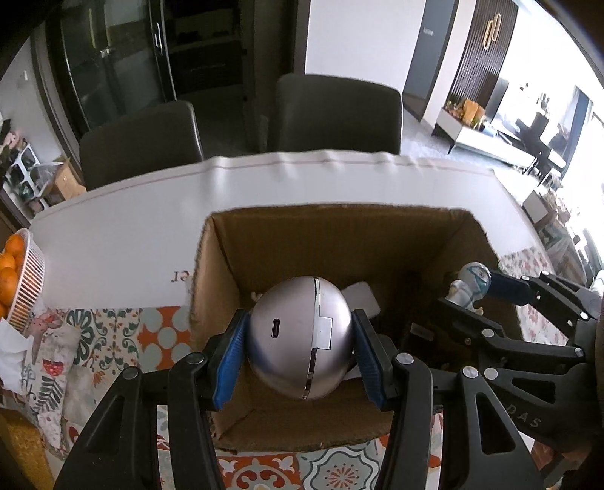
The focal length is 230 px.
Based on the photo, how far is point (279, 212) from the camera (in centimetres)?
16.2

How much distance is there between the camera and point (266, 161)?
1.384ft

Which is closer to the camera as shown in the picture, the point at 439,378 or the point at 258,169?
the point at 439,378

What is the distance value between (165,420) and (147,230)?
29.1 cm

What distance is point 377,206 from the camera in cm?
17.0

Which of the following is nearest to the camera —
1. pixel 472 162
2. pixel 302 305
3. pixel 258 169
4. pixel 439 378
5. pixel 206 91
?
pixel 439 378

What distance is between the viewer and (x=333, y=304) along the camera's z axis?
107 millimetres

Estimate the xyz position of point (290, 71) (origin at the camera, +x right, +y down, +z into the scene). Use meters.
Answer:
(-0.047, -0.965, 0.929)

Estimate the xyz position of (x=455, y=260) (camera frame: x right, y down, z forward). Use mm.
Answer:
(163, 4, 203)

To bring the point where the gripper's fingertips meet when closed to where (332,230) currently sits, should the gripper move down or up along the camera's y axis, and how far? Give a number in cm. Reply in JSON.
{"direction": "up", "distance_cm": 5.5}

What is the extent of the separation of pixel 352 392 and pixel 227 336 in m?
0.198

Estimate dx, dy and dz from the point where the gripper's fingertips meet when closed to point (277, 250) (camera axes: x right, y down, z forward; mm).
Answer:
(-19, -40, 66)

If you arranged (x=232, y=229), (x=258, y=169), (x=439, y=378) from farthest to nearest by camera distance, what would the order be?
1. (x=258, y=169)
2. (x=232, y=229)
3. (x=439, y=378)

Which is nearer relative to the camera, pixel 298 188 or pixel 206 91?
pixel 298 188

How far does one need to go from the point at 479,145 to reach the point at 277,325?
9.524 ft

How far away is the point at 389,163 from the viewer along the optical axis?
1.478 ft

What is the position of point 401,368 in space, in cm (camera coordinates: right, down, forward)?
(3.6, 4.0, 6.9)

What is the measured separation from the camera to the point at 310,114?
1.743ft

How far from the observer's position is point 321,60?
854 mm

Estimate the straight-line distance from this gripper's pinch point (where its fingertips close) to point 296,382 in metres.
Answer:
0.046

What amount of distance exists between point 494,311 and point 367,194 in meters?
0.299

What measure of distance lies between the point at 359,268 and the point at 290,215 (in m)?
0.116

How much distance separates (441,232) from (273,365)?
0.205m

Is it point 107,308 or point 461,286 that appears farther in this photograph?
point 107,308

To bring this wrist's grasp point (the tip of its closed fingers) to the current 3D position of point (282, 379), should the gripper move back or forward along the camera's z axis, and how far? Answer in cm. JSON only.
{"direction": "back", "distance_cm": 4.1}

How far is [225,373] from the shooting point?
2.95 inches

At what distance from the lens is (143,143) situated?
39.2 centimetres
